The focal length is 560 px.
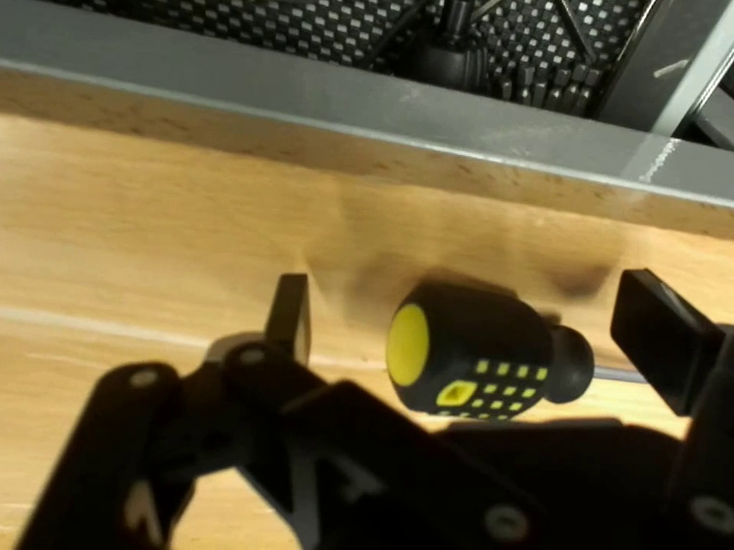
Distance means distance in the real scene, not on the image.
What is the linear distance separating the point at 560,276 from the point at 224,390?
0.326 feet

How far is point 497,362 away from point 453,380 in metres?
0.012

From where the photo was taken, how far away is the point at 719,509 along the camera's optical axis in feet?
0.224

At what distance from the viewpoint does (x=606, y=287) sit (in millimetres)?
163

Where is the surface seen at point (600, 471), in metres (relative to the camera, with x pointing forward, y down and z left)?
(0.082, 0.029, -0.034)

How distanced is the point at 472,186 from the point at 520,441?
0.074 metres

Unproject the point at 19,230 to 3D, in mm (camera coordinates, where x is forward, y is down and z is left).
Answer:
(139, -11, 85)

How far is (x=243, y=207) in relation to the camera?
0.138m

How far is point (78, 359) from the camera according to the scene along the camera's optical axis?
0.557 feet

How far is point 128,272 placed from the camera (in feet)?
0.488

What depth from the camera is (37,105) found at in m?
0.126

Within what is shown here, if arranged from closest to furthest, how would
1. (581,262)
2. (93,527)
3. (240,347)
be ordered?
(93,527) < (240,347) < (581,262)

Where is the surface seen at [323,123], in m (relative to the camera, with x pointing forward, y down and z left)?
(0.151, -0.041, 0.012)

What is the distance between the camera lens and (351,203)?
0.139 m

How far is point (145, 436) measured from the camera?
8.8cm

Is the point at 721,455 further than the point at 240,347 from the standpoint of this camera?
No

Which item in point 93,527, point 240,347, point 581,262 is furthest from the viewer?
point 581,262

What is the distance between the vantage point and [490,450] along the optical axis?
8.6cm

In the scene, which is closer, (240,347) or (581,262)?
(240,347)

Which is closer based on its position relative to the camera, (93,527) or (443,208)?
(93,527)

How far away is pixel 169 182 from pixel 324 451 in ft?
0.259

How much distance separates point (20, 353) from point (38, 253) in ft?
0.136
